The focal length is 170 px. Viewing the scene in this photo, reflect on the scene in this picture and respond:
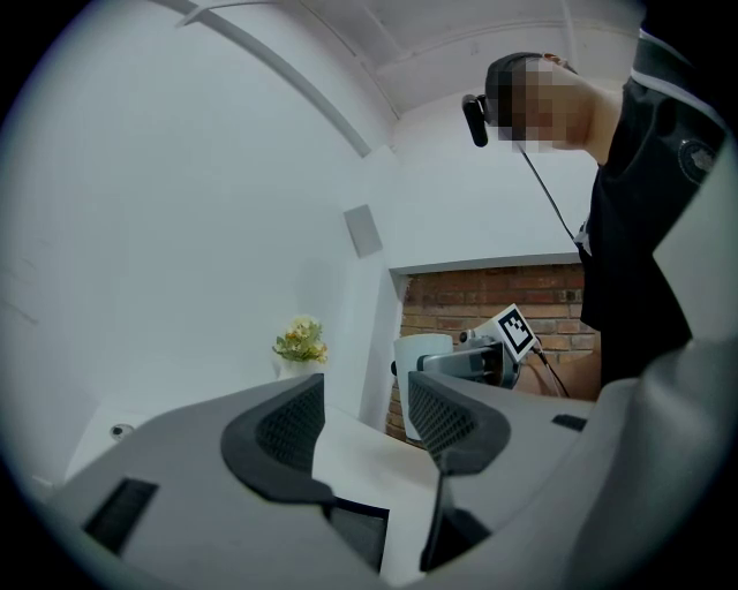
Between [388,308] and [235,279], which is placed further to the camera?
[388,308]

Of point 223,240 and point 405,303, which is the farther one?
point 405,303

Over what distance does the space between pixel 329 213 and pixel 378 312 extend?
1.572ft

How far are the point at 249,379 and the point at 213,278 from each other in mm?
313

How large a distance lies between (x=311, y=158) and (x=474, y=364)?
0.887 meters

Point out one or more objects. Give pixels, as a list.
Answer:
- cup [418,352]

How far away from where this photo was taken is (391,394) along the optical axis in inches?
29.46

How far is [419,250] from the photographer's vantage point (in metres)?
0.718

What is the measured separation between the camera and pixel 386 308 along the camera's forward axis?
30.25 inches

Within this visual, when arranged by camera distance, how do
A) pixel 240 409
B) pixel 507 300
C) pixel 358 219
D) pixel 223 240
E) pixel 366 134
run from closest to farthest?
1. pixel 240 409
2. pixel 223 240
3. pixel 507 300
4. pixel 358 219
5. pixel 366 134

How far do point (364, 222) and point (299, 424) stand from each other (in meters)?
0.774

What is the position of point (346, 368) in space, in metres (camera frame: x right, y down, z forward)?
(-0.093, 0.311, 0.696)

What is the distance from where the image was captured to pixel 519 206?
0.505m

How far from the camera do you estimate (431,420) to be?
7.2 cm

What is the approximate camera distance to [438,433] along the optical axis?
66 millimetres

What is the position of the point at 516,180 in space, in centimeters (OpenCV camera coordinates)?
(62.6, -48.6, 52.7)

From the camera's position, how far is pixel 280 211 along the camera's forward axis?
1.752ft

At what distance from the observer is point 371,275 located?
767 millimetres
